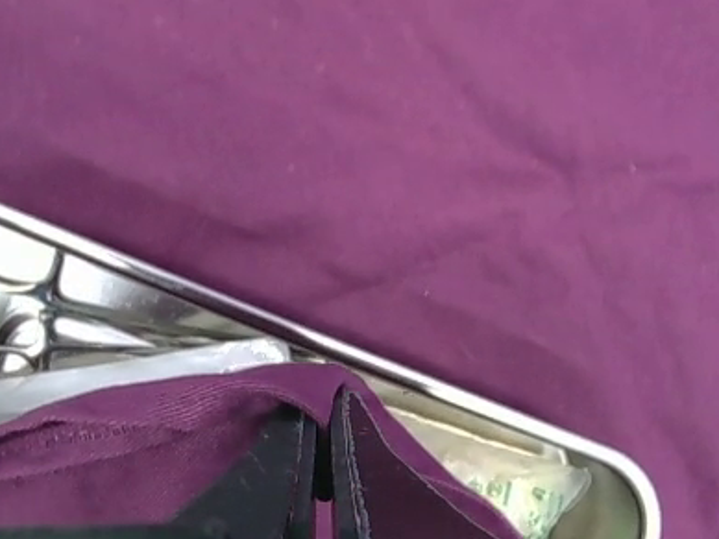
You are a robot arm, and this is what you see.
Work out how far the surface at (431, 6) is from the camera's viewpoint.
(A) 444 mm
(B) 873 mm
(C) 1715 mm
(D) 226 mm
(D) 226 mm
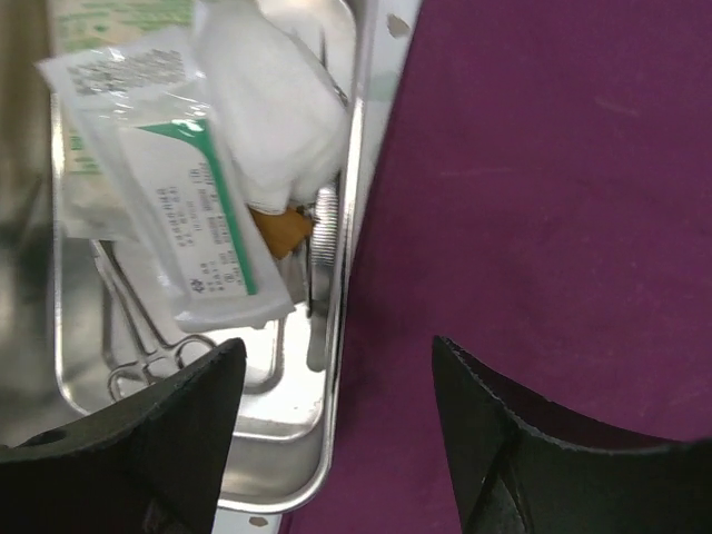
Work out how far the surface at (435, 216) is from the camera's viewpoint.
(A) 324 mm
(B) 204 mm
(B) 204 mm
